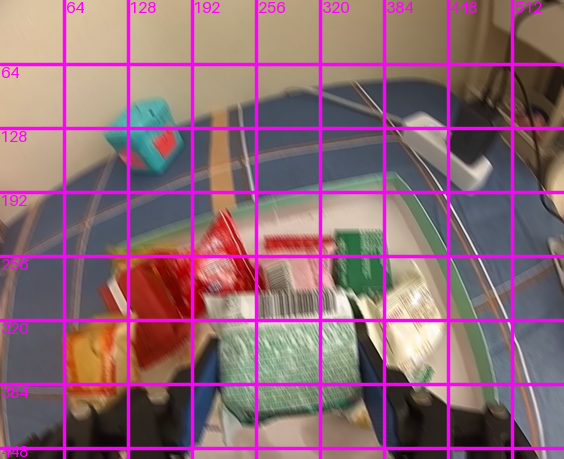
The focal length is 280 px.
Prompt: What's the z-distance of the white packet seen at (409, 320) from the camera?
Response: About 15.7 cm.

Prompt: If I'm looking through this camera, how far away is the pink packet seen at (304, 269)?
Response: 18.1 cm.

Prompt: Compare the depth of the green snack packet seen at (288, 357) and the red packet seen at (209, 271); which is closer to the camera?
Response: The nearer one is the green snack packet.

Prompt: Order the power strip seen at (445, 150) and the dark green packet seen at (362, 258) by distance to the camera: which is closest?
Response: The dark green packet is nearer.

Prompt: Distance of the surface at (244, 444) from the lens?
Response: Looks like 15.8 cm.

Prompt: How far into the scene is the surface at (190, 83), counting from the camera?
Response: Somewhere near 37.0 cm.

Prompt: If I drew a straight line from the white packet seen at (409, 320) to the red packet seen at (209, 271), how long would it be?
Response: Approximately 14.6 cm.

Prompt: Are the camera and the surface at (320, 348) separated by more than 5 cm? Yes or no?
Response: Yes.

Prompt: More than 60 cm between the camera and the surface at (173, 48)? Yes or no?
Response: No.

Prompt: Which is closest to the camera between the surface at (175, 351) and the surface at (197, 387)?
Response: The closer one is the surface at (197, 387).

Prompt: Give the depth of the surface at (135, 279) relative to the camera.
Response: It's 17.1 cm away.

